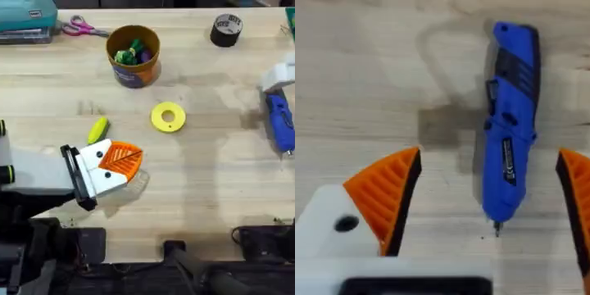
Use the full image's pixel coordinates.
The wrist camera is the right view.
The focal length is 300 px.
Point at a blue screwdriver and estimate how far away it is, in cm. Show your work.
Location: (507, 134)
Endpoints: (505, 221), (516, 23)
Size in pixels = √((516 − 505)² + (221 − 23)²) = 198 px
True size ≈ 19.6 cm
Distance from the camera = focal length × true size / size in pixels = 300 × 19.6 / 198 = 29.7 cm
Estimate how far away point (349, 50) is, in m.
0.297
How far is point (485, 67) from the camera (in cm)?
31.2
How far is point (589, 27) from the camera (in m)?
0.311
